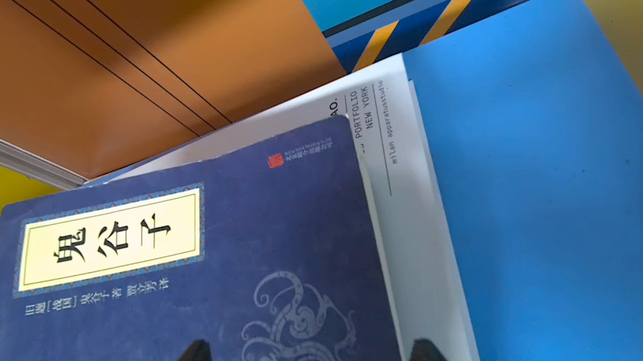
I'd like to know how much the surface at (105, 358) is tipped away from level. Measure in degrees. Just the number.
23
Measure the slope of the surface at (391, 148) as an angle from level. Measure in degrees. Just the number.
2
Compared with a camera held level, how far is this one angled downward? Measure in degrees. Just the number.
52
